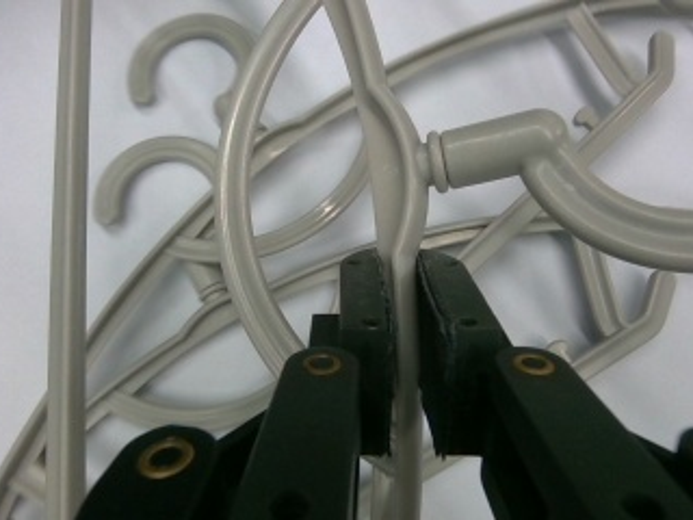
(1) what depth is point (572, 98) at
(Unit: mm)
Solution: 223
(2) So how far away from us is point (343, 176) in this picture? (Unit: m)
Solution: 0.22
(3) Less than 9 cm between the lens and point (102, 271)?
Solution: No.
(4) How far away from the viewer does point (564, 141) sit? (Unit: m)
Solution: 0.08
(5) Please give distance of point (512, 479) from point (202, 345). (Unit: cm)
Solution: 16
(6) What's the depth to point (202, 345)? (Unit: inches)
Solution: 8
